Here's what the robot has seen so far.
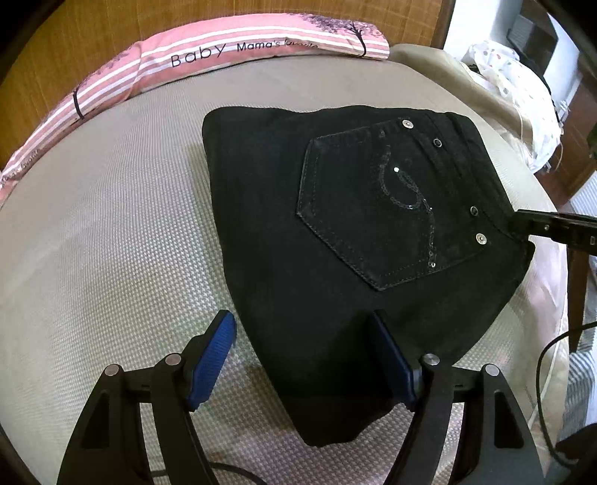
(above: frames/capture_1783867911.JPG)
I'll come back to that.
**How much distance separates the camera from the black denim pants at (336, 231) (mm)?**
approx. 121 mm

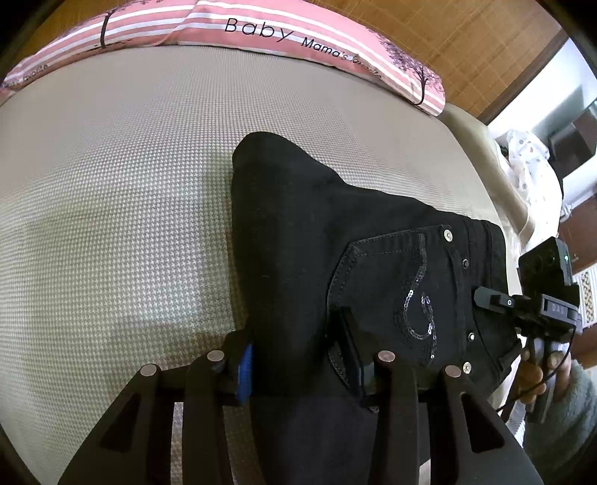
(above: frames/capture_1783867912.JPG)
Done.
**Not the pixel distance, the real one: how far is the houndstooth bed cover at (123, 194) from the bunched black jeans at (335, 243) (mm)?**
approx. 139 mm

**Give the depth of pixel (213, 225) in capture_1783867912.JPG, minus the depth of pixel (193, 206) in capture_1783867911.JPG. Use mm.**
-25 mm

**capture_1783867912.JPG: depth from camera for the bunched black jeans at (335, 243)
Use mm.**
approx. 127 mm

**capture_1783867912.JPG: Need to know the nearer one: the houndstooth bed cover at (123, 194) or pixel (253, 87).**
the houndstooth bed cover at (123, 194)

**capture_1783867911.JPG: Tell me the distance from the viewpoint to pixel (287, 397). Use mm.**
approx. 92 mm

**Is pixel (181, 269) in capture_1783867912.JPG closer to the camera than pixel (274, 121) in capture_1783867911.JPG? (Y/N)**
Y

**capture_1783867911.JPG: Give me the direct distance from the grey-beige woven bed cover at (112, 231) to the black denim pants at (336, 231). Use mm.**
approx. 173 mm

